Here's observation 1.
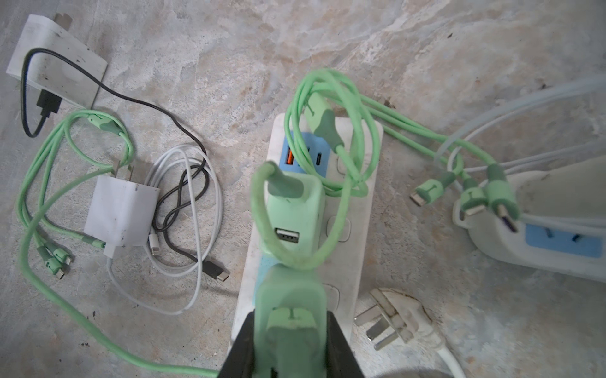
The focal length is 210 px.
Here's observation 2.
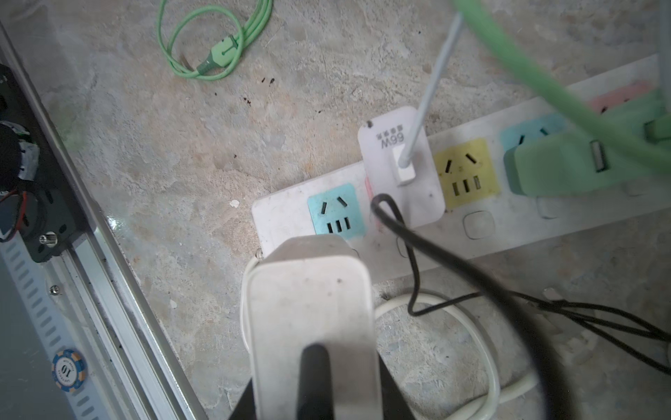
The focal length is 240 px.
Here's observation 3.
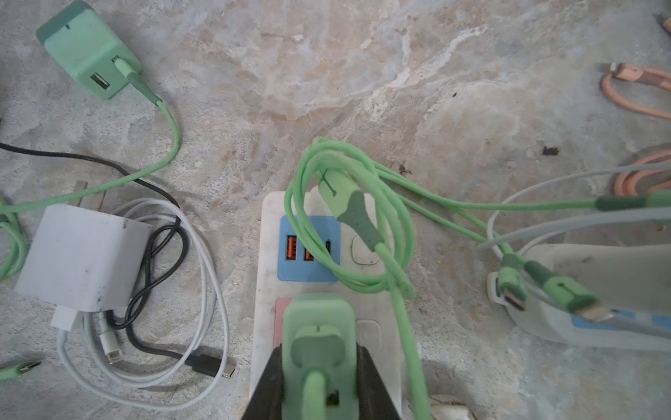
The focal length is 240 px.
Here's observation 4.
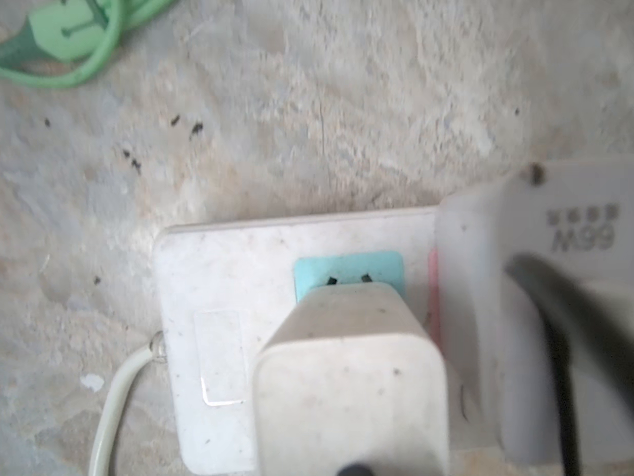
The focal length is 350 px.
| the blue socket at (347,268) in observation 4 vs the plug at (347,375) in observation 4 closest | The plug. |
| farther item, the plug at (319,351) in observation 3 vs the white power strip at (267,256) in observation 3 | The white power strip. |
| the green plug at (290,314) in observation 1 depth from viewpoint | 6.7 cm. |
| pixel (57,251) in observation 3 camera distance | 12.3 cm. |
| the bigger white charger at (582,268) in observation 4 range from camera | 5.1 cm. |
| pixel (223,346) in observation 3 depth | 14.3 cm. |
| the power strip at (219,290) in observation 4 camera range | 11.3 cm. |
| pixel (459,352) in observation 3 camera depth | 14.9 cm. |
